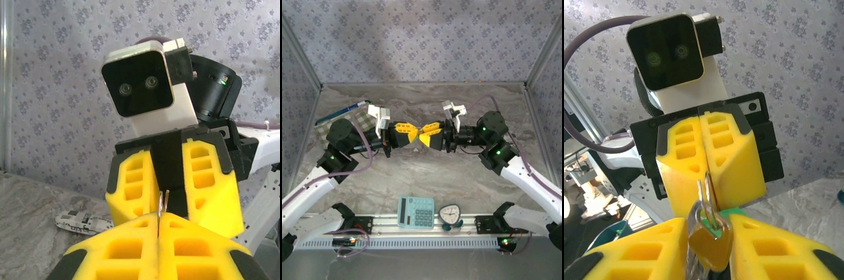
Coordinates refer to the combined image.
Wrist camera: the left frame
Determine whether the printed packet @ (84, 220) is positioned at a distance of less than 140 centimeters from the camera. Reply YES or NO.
YES
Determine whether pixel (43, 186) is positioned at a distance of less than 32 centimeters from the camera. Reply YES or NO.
NO
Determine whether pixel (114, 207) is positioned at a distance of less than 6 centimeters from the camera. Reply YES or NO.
NO
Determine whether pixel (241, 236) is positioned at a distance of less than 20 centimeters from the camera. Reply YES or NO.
NO
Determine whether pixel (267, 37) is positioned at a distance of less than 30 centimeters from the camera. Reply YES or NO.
NO
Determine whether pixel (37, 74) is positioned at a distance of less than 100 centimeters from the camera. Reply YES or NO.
YES
